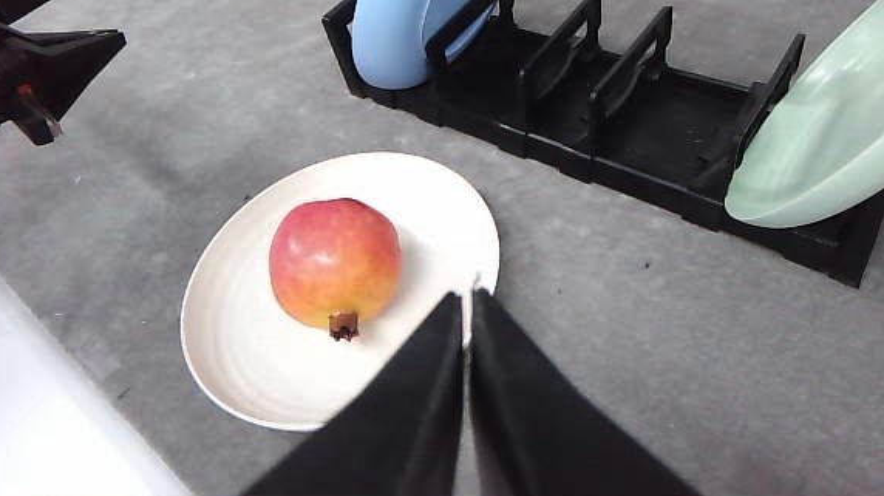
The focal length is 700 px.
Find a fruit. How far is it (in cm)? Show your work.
Pixel: (336, 248)
Edges: (306, 323), (363, 203)
Size in the image = √((363 - 306)² + (323 - 203)²) = 133 px
True size ≈ 7.5 cm
Distance = focal length · true size / size in the image = 700 · 7.5 / 133 = 39.5 cm
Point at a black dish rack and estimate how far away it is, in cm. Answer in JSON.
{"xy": [639, 125], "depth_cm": 49.9}
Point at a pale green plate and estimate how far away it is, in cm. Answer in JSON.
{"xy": [861, 116], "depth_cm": 41.7}
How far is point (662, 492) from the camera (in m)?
0.07
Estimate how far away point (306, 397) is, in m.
0.40
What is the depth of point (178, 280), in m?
0.49
